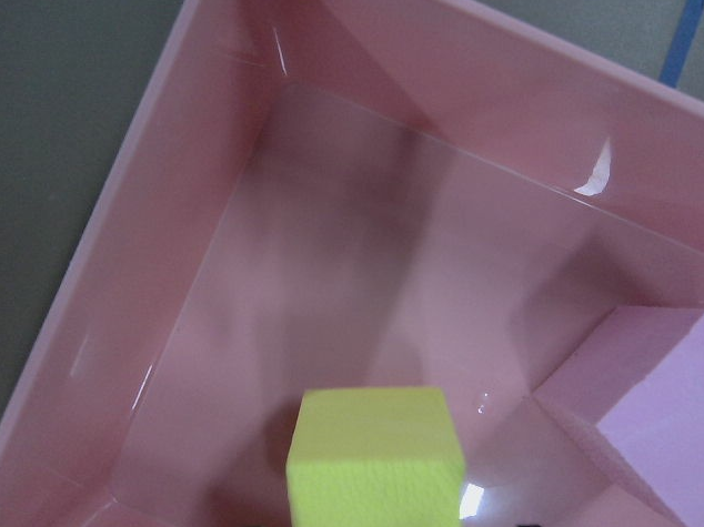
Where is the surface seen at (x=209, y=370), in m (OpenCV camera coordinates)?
(-0.070, 0.053, 0.254)

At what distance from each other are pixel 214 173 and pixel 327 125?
0.064 metres

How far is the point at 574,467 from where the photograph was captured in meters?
0.256

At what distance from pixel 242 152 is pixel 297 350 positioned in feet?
0.327

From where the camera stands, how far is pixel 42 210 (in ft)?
0.830

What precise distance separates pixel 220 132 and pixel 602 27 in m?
0.200

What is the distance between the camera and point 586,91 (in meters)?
0.169

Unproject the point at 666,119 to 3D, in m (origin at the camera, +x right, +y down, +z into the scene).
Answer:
(0.101, -0.046, 0.165)

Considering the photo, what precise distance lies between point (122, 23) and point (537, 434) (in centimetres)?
29.1

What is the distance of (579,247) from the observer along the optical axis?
0.850 ft

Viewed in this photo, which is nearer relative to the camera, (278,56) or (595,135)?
(595,135)

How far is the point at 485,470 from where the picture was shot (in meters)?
0.255

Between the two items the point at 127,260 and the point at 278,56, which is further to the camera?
the point at 278,56

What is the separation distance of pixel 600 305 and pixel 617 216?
46 millimetres

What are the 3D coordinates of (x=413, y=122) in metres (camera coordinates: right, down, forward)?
(0.030, -0.069, 0.251)

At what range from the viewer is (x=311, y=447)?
182 millimetres

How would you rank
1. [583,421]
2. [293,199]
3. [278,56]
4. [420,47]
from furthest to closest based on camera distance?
[293,199] > [278,56] > [583,421] > [420,47]

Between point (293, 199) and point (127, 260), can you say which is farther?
point (293, 199)

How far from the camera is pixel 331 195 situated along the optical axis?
25.7 centimetres

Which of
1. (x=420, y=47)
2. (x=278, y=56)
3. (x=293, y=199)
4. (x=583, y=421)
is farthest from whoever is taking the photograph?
(x=293, y=199)

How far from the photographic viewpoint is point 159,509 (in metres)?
0.252

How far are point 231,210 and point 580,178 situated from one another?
6.52 inches

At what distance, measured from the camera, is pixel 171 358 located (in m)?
0.253
